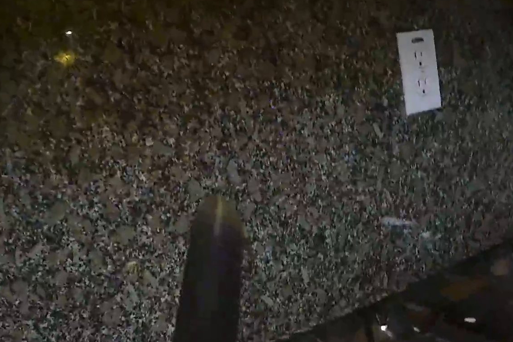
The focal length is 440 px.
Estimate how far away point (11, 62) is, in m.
0.418
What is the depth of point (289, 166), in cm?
54.7
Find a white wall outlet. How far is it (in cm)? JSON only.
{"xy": [414, 44], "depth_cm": 57.6}
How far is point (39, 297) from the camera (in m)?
0.473
